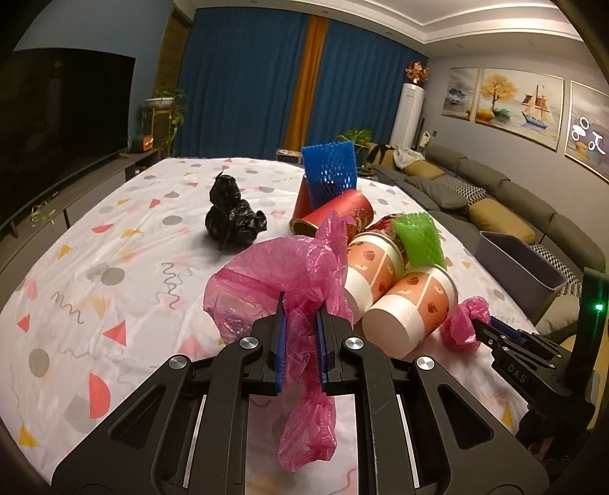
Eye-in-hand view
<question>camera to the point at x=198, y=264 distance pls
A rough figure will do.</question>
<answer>25 cm</answer>
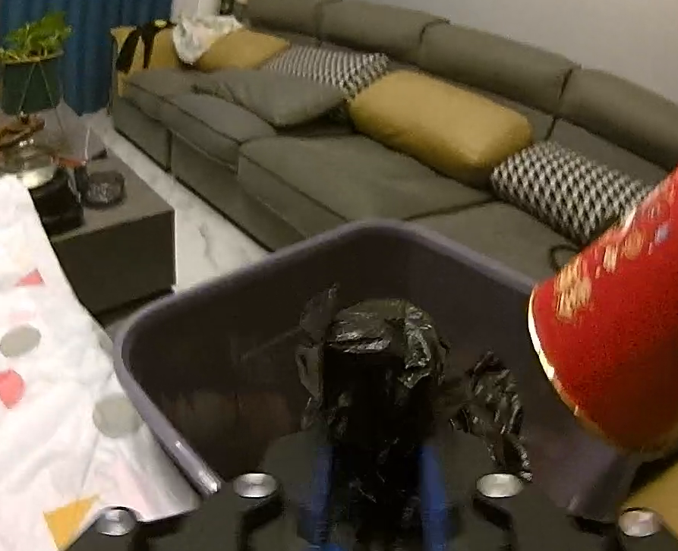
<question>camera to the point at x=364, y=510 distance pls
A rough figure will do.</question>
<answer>10 cm</answer>
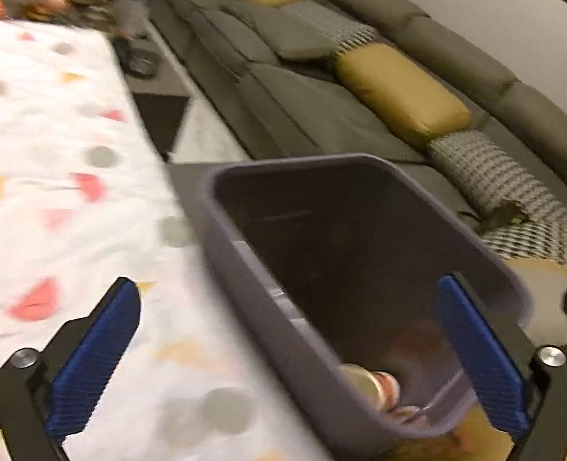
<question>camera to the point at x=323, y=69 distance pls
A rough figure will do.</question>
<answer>173 cm</answer>
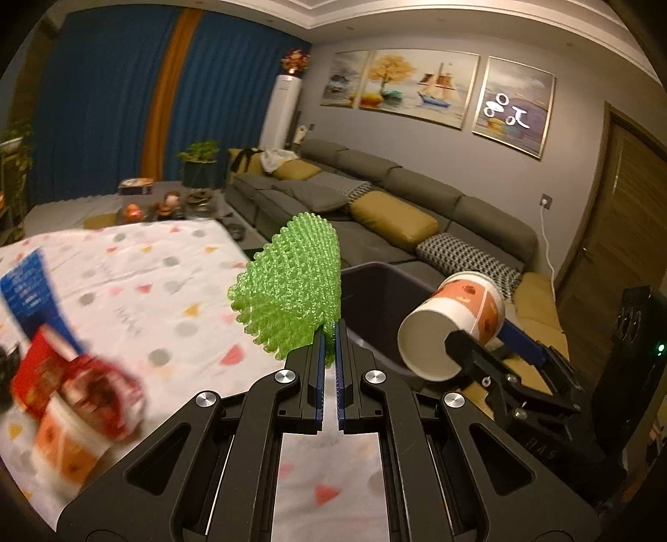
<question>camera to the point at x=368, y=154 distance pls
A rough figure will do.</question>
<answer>227 cm</answer>
